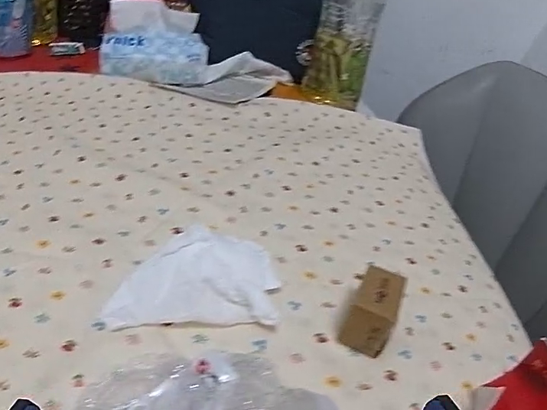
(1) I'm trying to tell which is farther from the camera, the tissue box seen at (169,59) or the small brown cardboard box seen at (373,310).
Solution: The tissue box
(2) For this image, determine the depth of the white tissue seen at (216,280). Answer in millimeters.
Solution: Roughly 270 mm
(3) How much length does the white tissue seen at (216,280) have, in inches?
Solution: Roughly 3.5 in
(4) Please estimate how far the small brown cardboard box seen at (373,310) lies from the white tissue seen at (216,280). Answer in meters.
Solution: Roughly 0.090 m
